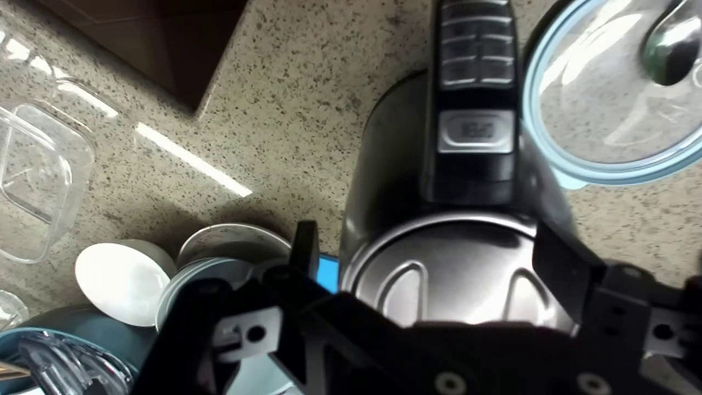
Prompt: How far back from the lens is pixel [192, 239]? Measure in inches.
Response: 19 inches

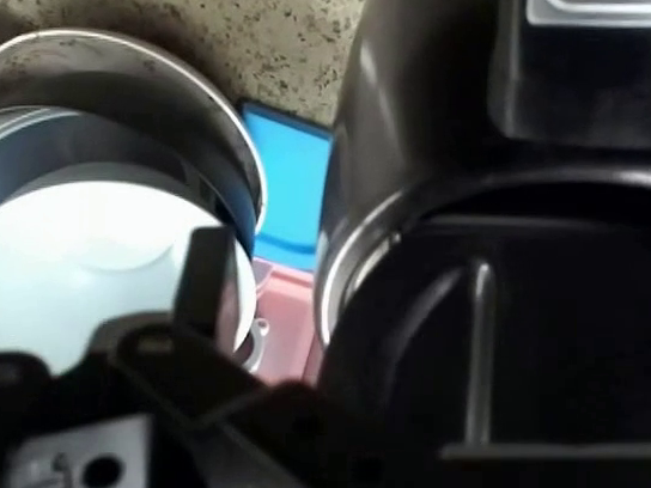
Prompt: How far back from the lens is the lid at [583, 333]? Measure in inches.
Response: 6 inches

